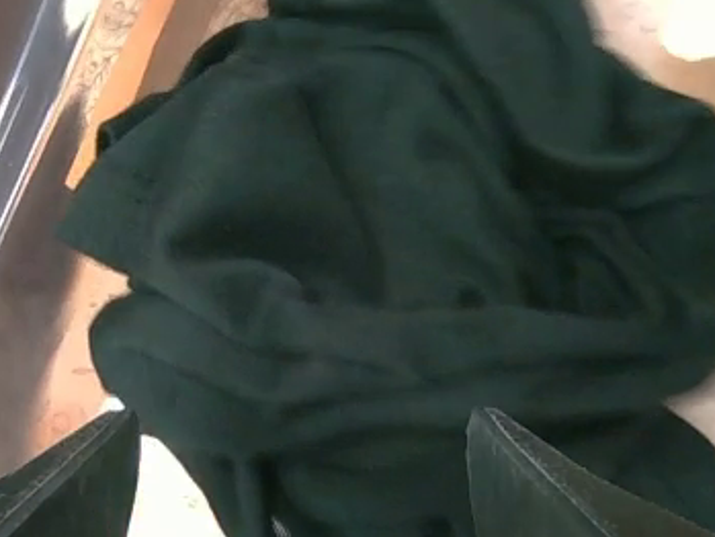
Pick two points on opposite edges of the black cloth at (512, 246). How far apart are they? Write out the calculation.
Actual size ~ 14.7 cm
Endpoints: (196, 479), (704, 105)
Size in pixels = sqrt((704 - 196)**2 + (479 - 105)**2) = 631 px
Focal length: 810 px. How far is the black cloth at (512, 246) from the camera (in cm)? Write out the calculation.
Distance = focal length * actual size / size in pixels = 810 * 14.7 / 631 = 18.9 cm
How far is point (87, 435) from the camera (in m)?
0.127
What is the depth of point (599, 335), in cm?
16.1
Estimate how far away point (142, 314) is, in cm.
17.6
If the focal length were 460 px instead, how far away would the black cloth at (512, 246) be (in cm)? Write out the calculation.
Distance = focal length * actual size / size in pixels = 460 * 14.7 / 631 = 10.7 cm
